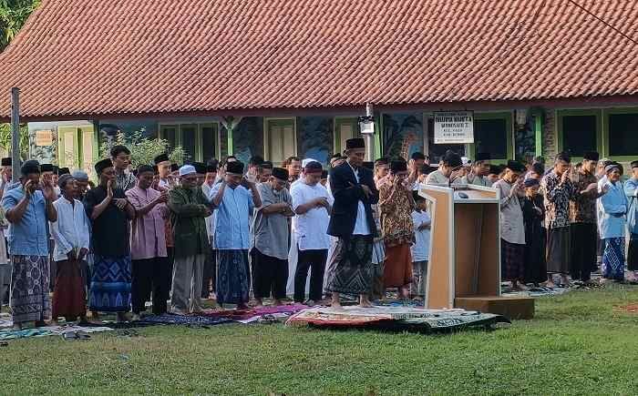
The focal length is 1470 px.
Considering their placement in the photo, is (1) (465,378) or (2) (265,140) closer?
(1) (465,378)

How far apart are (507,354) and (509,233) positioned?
25.4 feet

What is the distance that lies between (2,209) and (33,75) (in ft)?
74.6

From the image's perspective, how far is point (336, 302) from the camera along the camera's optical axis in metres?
14.9

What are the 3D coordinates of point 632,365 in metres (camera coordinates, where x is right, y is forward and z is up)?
(2.26, 10.56, -1.21)

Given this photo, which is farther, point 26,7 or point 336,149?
point 26,7

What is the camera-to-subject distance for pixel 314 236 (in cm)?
1694

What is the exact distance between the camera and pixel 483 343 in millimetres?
11852

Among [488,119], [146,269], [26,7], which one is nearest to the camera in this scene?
[146,269]

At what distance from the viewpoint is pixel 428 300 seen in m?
14.6

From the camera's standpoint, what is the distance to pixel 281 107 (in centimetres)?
3147

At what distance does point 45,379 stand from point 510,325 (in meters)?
4.62

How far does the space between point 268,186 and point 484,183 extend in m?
3.44

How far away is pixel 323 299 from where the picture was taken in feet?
56.0

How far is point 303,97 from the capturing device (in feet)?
103

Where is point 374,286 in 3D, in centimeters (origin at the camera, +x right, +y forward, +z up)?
(63, 1677, -101)

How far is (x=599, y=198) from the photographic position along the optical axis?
20219mm

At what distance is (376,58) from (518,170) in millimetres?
13204

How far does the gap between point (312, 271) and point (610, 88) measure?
40.1 feet

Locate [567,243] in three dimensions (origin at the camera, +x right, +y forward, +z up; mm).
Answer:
(3330, 19656, -611)

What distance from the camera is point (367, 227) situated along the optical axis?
15008 mm

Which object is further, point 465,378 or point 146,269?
point 146,269

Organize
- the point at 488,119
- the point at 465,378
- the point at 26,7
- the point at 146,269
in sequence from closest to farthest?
the point at 465,378 < the point at 146,269 < the point at 488,119 < the point at 26,7
